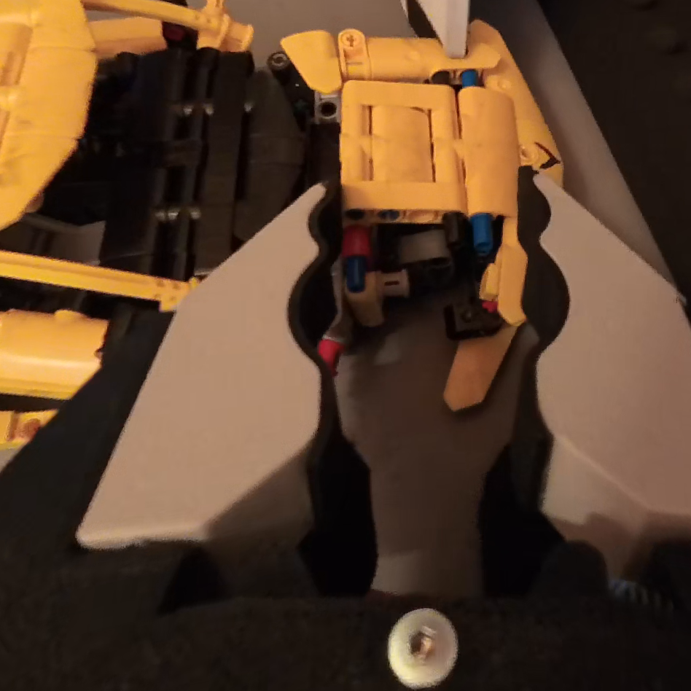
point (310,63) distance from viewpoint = 15.3 cm
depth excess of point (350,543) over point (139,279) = 2.6 cm
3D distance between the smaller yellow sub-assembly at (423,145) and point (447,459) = 8.2 cm
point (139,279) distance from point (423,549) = 9.2 cm
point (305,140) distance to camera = 15.4 cm
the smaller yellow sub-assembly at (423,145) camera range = 14.4 cm
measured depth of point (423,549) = 15.4 cm
